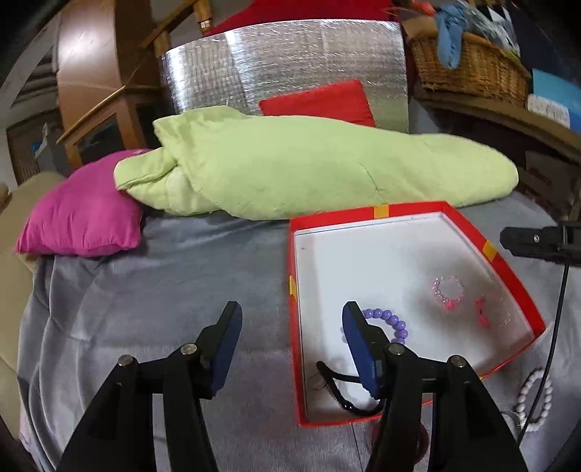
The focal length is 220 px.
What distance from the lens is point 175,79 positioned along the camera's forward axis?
0.623 metres

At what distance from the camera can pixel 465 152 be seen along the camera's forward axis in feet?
1.044

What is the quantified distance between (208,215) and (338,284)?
27.4 cm

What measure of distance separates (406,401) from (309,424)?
0.368ft

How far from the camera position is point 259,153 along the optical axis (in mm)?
305

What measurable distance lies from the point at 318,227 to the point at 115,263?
1.439ft

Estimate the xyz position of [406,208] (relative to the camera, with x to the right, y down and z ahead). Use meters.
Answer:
(0.181, -0.064, 0.312)

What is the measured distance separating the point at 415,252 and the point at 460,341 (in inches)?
5.36

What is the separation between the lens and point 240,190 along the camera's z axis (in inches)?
12.53

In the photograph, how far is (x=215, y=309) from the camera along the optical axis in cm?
25.4

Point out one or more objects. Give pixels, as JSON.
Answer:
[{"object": "purple bracelet", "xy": [390, 321]}]

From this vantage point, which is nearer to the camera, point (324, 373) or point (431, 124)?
point (324, 373)

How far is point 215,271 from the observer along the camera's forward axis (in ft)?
1.027

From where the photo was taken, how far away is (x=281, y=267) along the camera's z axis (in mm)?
297

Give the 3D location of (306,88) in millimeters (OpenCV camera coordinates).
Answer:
(63, -634, 715)

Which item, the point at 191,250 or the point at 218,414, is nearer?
the point at 218,414

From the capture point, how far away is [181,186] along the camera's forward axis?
0.324m

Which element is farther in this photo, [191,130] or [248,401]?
[191,130]
